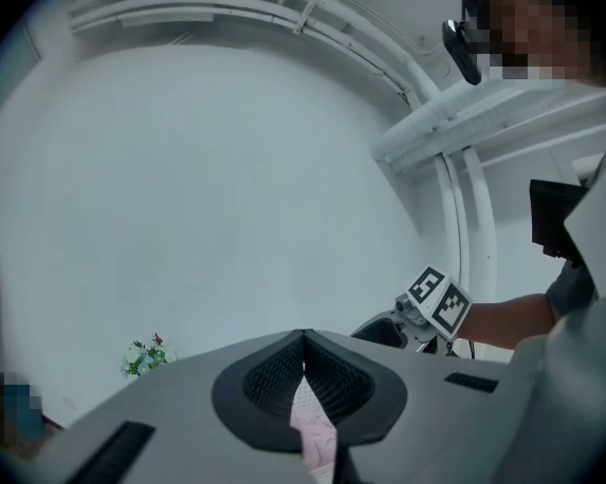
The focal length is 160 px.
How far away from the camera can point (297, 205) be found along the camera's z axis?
26.55 inches

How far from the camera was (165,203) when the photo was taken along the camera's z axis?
18.26 inches

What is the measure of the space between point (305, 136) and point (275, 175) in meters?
0.311

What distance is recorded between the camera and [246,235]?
57.0 centimetres

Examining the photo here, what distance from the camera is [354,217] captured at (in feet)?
2.622

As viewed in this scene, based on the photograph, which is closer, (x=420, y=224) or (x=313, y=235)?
(x=313, y=235)

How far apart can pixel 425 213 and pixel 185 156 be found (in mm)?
1517

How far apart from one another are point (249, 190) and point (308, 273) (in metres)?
0.409

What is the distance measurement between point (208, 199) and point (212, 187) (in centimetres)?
4.8

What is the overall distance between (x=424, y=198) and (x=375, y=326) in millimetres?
1266

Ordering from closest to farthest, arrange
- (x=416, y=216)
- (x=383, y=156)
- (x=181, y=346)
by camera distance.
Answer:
(x=181, y=346) → (x=383, y=156) → (x=416, y=216)

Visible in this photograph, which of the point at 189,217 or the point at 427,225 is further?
the point at 427,225

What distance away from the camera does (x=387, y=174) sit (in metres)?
0.997

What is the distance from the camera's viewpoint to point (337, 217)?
75.4 centimetres

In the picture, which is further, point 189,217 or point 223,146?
point 223,146

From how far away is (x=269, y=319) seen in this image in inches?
21.78

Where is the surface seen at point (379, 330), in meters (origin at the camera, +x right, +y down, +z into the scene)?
(0.145, 0.165, 0.258)

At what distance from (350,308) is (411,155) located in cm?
103.9

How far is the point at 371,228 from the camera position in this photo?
0.842m

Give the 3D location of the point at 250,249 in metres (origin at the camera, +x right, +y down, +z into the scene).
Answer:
(-0.194, 0.028, 0.568)

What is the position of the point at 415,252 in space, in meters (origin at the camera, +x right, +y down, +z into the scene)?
(0.805, 0.063, 1.009)

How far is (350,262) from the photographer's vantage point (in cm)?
74.6

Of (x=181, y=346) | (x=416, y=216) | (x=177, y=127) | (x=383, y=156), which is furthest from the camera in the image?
(x=416, y=216)
